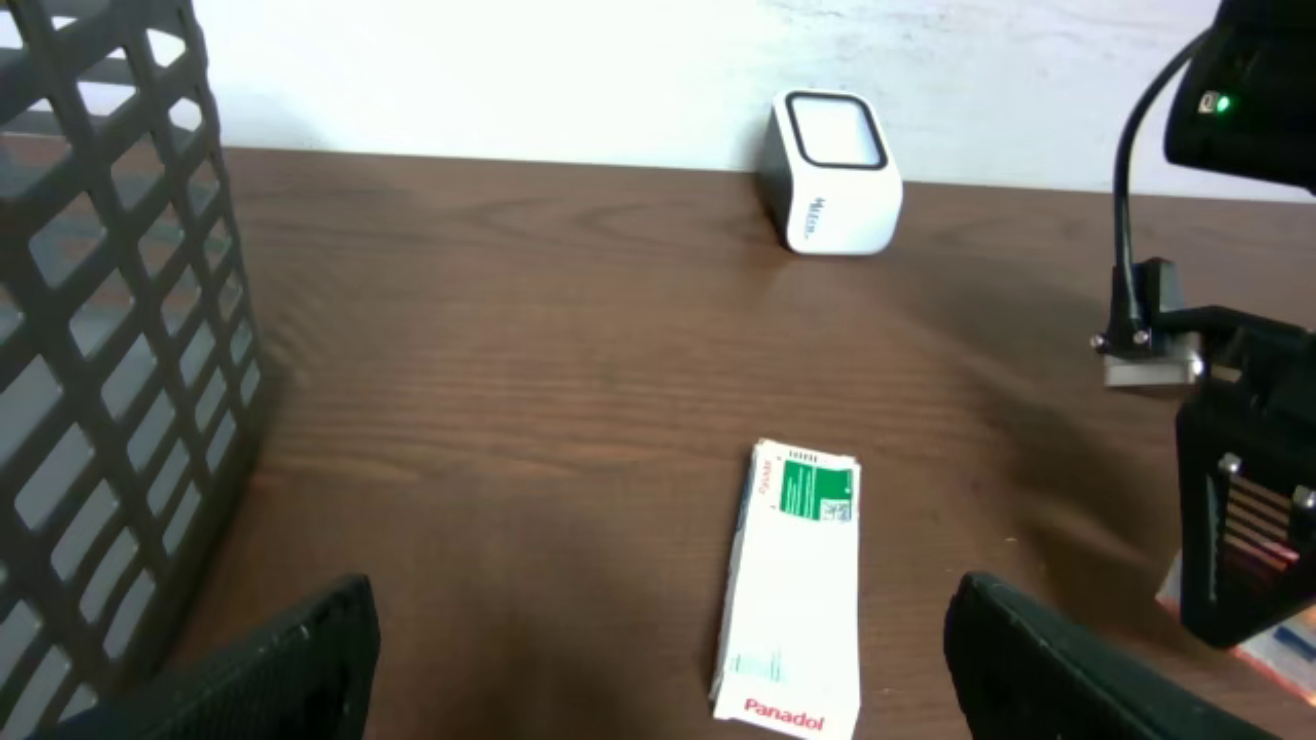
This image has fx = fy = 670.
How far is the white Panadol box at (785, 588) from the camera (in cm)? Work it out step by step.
Real size ≈ 5.2 cm
Endpoints: (731, 581), (855, 598)
Size in pixels = √((855 - 731)² + (598 - 581)²) = 125 px
Depth = focal length · real size / size in pixels = 670 · 5.2 / 125 = 27.9 cm
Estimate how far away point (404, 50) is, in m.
0.515
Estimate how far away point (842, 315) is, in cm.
46.5
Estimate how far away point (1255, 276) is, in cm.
58.3
